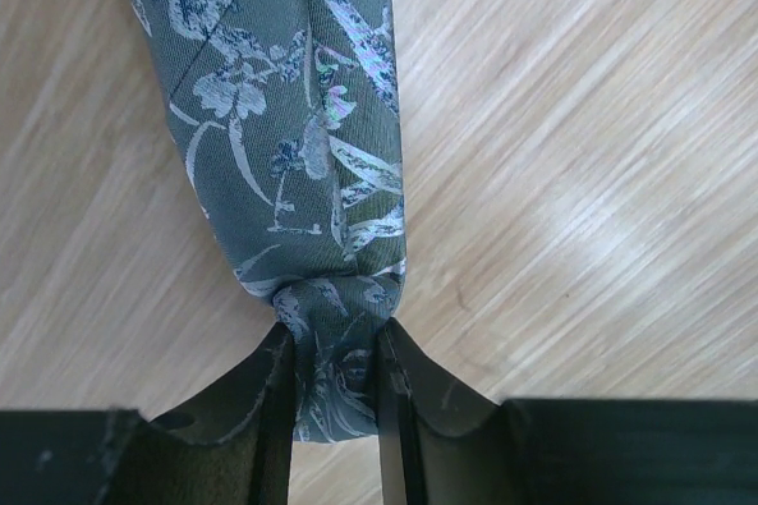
Distance from the end of the fingers to the fabric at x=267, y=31, please.

8 centimetres

